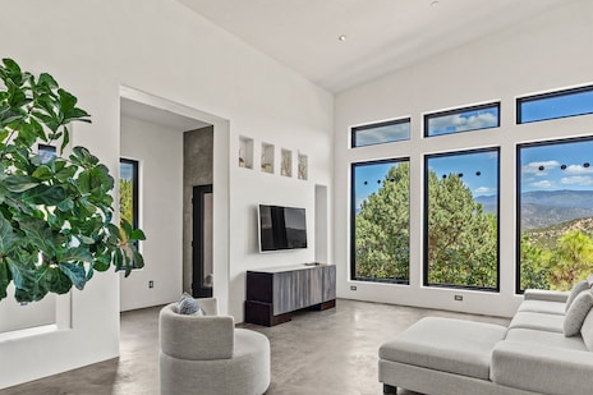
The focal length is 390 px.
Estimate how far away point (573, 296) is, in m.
3.93
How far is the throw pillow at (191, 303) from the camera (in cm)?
297.3
